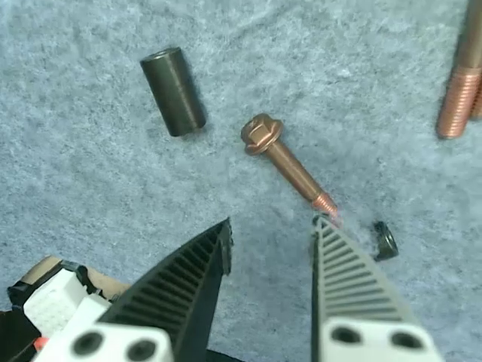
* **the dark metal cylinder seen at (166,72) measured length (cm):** 3.4
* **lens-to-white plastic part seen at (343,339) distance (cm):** 7.1
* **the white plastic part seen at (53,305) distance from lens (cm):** 24.1
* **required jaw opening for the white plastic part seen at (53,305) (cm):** 3.1
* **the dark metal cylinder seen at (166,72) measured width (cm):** 1.7
